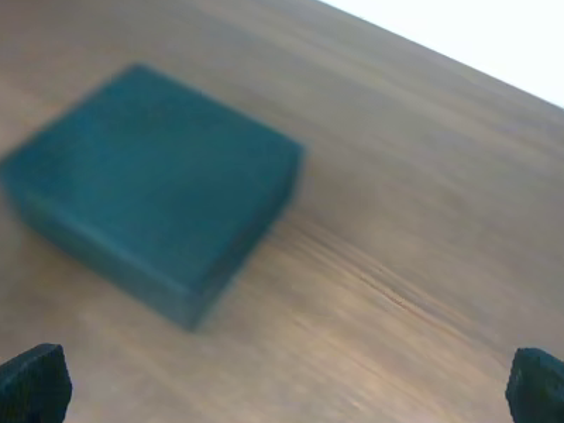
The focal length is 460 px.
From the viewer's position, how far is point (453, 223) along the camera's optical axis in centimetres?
50.4

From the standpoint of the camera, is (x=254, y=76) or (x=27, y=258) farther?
(x=254, y=76)

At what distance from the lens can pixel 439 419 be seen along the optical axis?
384 millimetres

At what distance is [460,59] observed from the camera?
2.232 feet

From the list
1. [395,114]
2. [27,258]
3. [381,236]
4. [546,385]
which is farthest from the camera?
[395,114]

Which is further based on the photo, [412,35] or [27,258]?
[412,35]

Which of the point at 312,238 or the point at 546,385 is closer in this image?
the point at 546,385

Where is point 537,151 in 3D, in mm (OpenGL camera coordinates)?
(333, 78, -586)

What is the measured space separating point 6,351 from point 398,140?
466 mm

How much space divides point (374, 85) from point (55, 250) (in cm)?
44.3

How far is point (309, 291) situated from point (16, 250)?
0.911 feet

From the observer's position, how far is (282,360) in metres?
0.398

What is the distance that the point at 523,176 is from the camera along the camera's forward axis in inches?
21.91

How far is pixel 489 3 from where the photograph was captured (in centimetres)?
60.4

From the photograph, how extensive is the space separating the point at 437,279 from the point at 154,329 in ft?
0.908

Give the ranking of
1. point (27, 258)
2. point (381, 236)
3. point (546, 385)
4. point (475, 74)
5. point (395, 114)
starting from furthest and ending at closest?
point (475, 74) > point (395, 114) > point (381, 236) > point (27, 258) > point (546, 385)

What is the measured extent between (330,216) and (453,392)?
0.203 metres

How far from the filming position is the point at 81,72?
0.575 metres

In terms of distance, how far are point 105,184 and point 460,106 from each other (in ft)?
1.562

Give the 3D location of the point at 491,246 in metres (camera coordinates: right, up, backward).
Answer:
(0.227, -0.037, -0.492)

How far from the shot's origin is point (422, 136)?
578mm

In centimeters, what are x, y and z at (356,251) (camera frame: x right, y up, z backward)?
(7.6, -4.1, -46.9)

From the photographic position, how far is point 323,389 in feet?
1.273
